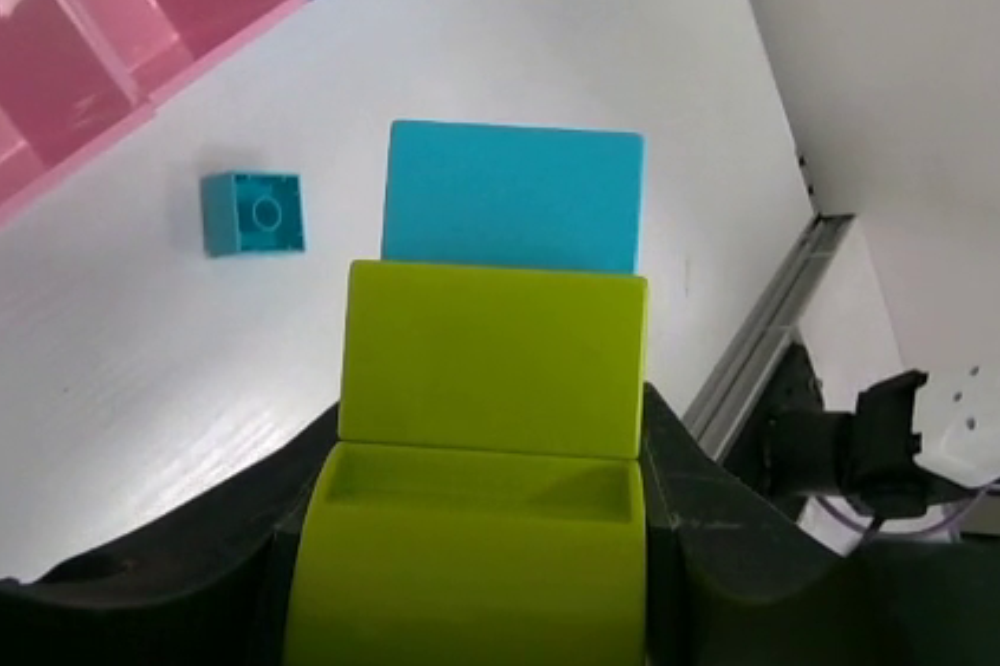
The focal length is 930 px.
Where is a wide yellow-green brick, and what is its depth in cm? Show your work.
Position in the image: (507, 360)
Edges: (346, 351), (641, 368)
Size in pixels = √((641 - 346)² + (368 - 351)²) = 295 px
Real size ≈ 3.1 cm
Distance = focal length · real size / size in pixels = 930 · 3.1 / 295 = 9.8 cm
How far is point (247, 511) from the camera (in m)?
0.090
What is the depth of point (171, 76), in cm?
28.5
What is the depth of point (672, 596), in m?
0.067
